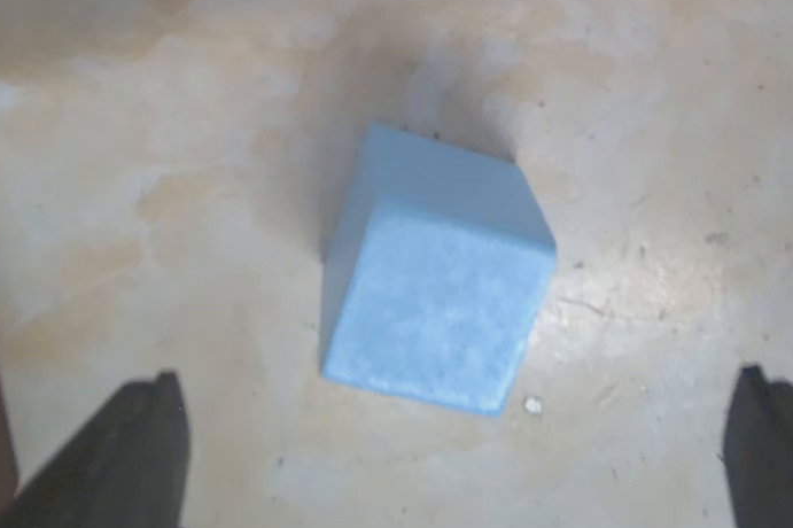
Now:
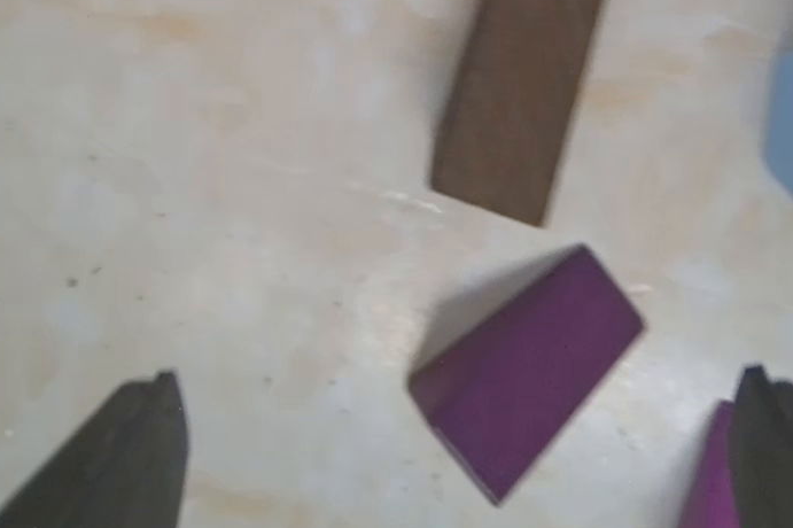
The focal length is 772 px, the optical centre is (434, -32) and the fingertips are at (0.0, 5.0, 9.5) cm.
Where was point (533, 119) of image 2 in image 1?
out of view
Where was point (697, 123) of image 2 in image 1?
[188, 308]
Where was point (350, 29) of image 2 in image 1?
out of view
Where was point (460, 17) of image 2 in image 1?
out of view
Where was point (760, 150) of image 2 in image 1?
[313, 287]
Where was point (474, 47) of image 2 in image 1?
out of view
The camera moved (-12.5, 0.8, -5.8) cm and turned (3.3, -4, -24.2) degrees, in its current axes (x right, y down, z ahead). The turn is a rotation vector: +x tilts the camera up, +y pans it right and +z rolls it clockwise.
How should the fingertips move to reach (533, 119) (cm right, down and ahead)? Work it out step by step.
Same point in image 1: out of view, so can't triangulate
Depth by eye ≈ 18.5 cm
Right of the camera ≈ 2.3 cm
Down from the camera ≈ 3.4 cm
Offset = (right, down, depth) - fingertips = (2.3, 3.4, 18.5) - (0.0, 5.0, 9.5) = (2.3, -1.6, 9.0) cm
Between the fingers? no
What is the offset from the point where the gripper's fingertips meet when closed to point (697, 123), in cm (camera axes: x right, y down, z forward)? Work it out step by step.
Same point in image 1: (188, 308)
Lens distortion: small
Corrected for the turn = (188, 308) rotated by (-3.3, 4, 24.2) degrees = (114, 231)
Shift in x = 114 - 697 = -583 px
Pixels from centre = 114 - 434 = -320 px
Depth = (focal length * move right - pixels from centre * move ahead) / shift = (772 * (-12.5) - (-320) * (-5.8)) / (-583) = (-9650 - 1856) / (-583) = -11506 / (-583) = 19.7 cm
Right of the camera ≈ 6.7 cm
Down from the camera ≈ 3.7 cm
Offset = (right, down, depth) - fingertips = (6.7, 3.7, 19.7) - (0.0, 5.0, 9.5) = (6.7, -1.3, 10.2) cm
Between the fingers? no
